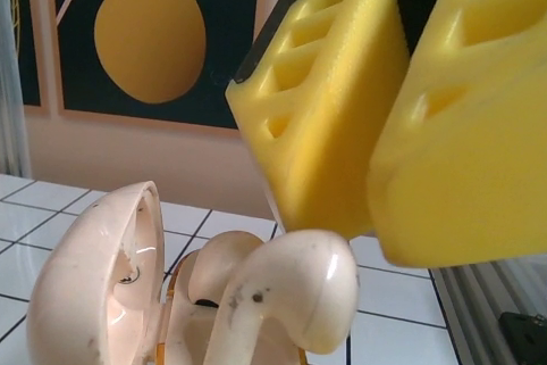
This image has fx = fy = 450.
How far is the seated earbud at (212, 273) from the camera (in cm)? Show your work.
True span ≈ 1.7 cm
Edge pixels: (191, 302), (242, 232)
Span in pixels = √((242 - 191)² + (302 - 232)²) = 87 px
Depth = focal length · true span / span in pixels = 450 · 1.7 / 87 = 8.8 cm
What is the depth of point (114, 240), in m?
0.071
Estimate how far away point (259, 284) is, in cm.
6.4
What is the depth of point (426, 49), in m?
0.061
